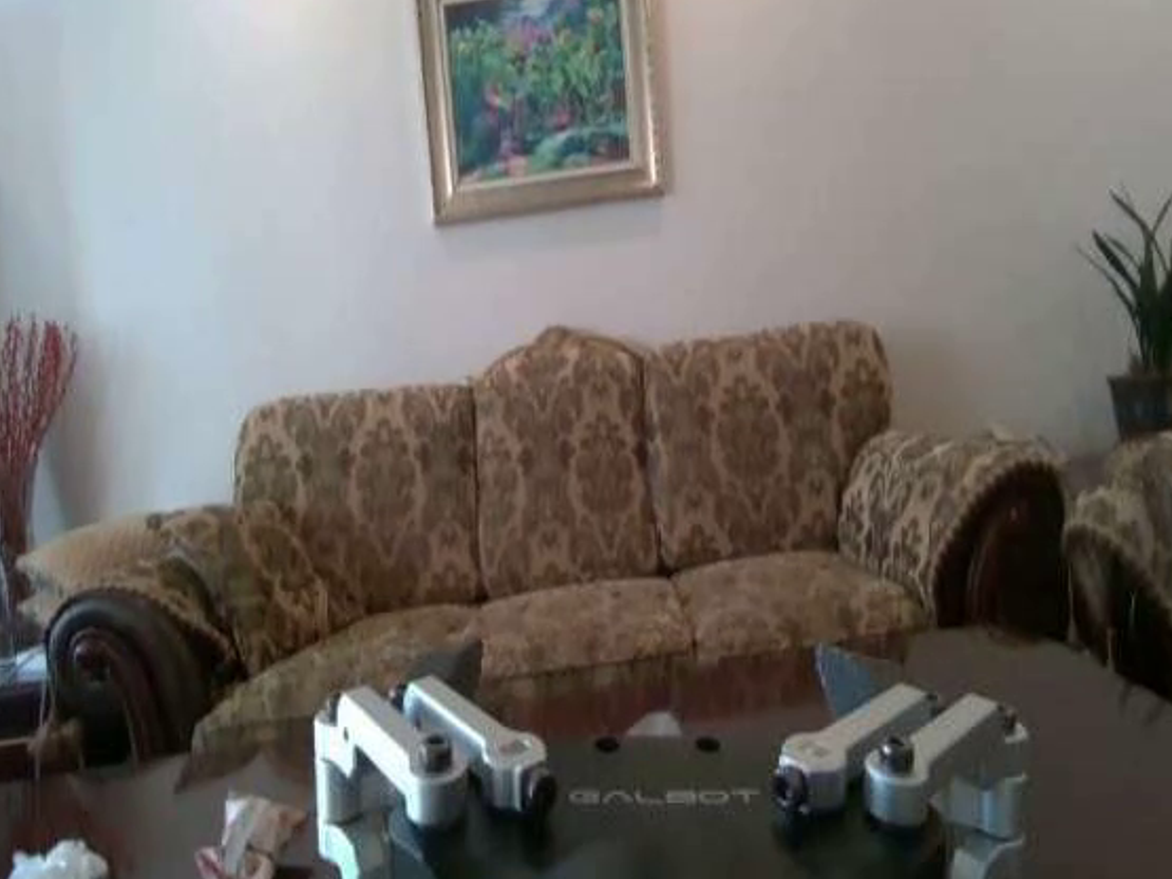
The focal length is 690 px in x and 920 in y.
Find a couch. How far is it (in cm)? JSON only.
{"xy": [537, 520], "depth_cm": 201.7}
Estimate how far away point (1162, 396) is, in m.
2.12
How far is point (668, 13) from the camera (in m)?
2.34
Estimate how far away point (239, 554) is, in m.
1.64
